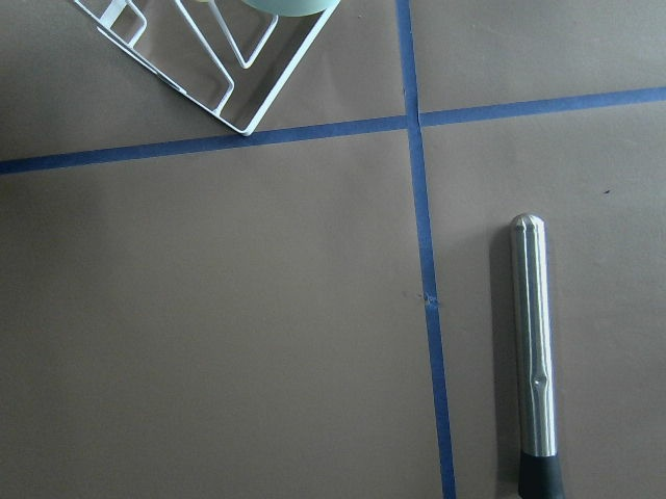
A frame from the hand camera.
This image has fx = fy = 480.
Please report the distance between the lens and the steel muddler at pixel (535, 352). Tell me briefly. That's 345 mm.
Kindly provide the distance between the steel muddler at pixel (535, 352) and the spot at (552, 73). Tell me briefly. 203 mm or so.
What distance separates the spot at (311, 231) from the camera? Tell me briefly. It's roughly 360 mm from the lens.
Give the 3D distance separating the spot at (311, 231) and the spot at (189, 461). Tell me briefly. 200 mm or so.
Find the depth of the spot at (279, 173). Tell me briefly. About 358 mm from the camera.
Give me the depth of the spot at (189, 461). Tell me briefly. Its depth is about 371 mm.
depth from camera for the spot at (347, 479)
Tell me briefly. Roughly 370 mm from the viewpoint.
